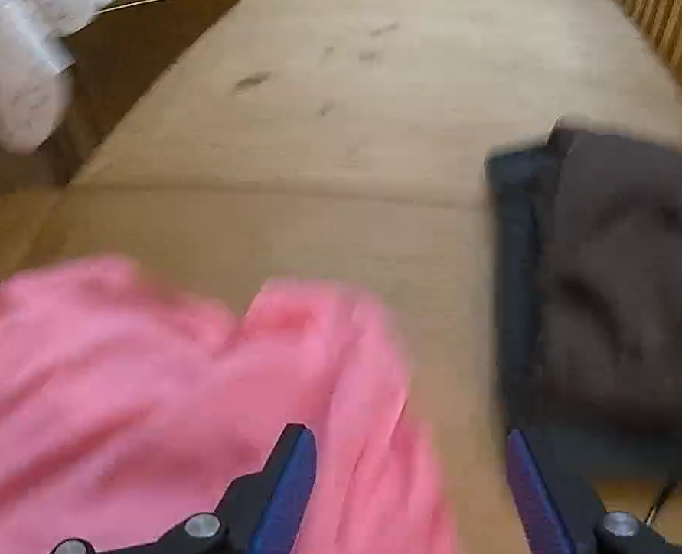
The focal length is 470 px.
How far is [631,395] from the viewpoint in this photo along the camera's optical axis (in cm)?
20.0

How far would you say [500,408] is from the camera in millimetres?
240

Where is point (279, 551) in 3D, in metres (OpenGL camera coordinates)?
(-0.015, -0.057, -0.087)

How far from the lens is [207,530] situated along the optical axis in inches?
3.10

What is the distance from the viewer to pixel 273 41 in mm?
566

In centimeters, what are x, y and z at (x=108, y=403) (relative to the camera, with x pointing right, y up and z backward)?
(-12.7, -6.4, -22.6)

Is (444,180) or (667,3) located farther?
(667,3)

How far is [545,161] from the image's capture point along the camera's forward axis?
0.28m

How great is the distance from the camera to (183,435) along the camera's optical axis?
0.22 meters

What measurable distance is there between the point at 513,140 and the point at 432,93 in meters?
0.11

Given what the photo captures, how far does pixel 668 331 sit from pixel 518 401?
0.294 ft

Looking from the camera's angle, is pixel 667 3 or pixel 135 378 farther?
pixel 667 3

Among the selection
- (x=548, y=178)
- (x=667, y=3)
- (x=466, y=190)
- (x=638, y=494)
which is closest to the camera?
(x=638, y=494)

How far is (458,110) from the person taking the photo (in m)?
0.43

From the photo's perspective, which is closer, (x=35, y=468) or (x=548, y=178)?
(x=35, y=468)

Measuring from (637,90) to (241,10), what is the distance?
1.967ft

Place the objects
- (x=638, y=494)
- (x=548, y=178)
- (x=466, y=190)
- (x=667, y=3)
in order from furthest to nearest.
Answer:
(x=667, y=3) → (x=466, y=190) → (x=548, y=178) → (x=638, y=494)

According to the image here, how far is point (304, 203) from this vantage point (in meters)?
0.36

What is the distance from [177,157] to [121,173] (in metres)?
0.06

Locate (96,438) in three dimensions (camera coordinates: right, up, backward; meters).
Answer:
(-0.133, -0.081, -0.217)

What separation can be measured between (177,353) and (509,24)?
610 mm

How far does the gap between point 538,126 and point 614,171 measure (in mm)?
171

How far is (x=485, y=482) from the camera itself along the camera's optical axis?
0.22m
